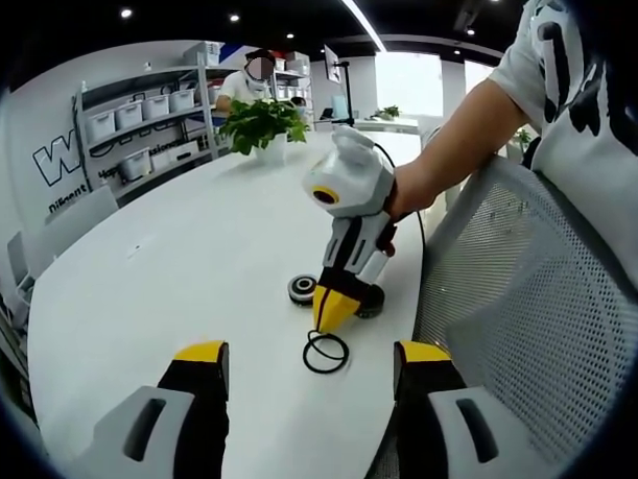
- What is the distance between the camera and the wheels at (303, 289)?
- ~25.7cm
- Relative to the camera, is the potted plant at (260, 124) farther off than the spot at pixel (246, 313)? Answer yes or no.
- Yes
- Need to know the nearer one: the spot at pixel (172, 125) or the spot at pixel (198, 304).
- The spot at pixel (198, 304)
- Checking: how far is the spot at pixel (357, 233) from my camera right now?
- ~23.4cm
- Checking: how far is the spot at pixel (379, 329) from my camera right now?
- ~22.4cm
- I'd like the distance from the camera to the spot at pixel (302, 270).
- ~31.7cm
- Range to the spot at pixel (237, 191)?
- ~64.2cm
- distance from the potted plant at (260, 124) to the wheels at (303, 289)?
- ~75.2cm
